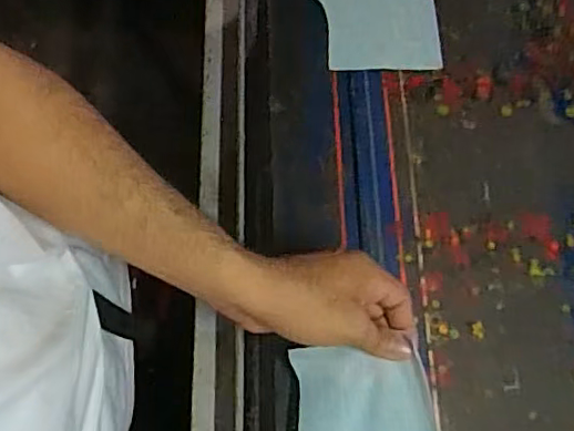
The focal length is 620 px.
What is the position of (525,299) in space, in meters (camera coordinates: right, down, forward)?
(0.187, 0.065, 0.537)

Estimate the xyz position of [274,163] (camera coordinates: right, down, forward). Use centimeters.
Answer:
(-1.3, -4.8, 56.2)

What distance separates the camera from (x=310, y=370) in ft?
1.554

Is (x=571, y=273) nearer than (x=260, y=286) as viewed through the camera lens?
No

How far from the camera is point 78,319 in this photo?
1.372 ft

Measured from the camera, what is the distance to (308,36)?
23.34 inches

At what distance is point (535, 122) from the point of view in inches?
23.23

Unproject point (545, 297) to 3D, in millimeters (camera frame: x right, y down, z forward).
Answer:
(202, 63, 539)

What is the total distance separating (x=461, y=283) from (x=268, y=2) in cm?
31.6

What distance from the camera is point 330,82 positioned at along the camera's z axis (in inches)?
23.02

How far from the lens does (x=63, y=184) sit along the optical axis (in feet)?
1.271

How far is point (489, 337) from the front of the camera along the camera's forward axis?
0.524m

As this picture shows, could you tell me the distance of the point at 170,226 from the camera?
15.87 inches

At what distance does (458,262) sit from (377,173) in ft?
0.321

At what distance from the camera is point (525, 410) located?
1.669 feet

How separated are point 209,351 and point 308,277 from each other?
0.435 ft

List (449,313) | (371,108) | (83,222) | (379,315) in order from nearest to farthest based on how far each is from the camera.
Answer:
(83,222) < (379,315) < (449,313) < (371,108)

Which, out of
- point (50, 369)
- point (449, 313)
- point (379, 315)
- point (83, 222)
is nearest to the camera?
point (50, 369)

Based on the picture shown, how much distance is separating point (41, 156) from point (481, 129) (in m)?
0.389

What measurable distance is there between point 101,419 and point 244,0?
408mm

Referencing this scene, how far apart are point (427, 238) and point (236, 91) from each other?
0.702 ft

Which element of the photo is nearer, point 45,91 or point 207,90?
point 45,91

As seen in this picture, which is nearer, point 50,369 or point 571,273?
point 50,369
